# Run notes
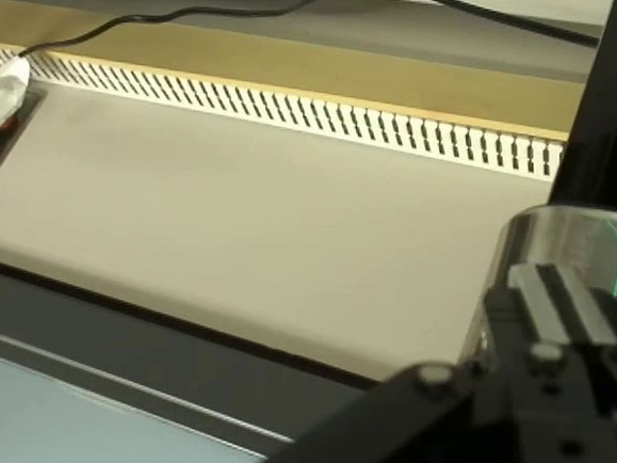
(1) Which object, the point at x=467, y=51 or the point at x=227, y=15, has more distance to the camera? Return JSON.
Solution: {"answer": "point at x=227, y=15"}
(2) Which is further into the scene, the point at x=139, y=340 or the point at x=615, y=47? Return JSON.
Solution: {"answer": "point at x=139, y=340"}
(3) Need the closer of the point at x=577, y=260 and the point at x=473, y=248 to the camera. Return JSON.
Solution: {"answer": "point at x=577, y=260"}
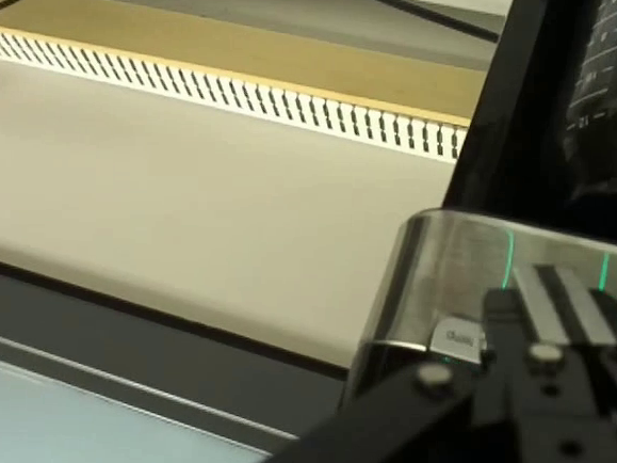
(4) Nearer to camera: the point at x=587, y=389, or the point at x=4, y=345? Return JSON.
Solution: {"answer": "point at x=587, y=389"}
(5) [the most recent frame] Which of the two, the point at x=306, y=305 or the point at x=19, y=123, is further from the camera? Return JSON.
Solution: {"answer": "point at x=19, y=123"}
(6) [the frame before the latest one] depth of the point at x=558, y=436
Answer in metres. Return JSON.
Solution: {"answer_m": 0.098}
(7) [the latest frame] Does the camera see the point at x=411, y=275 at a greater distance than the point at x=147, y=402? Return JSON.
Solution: {"answer": false}
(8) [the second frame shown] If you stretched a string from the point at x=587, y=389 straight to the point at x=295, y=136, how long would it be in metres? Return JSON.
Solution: {"answer_m": 0.657}
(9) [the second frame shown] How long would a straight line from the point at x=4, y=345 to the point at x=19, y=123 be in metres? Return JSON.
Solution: {"answer_m": 0.237}
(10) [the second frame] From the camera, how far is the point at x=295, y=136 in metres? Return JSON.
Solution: {"answer_m": 0.760}
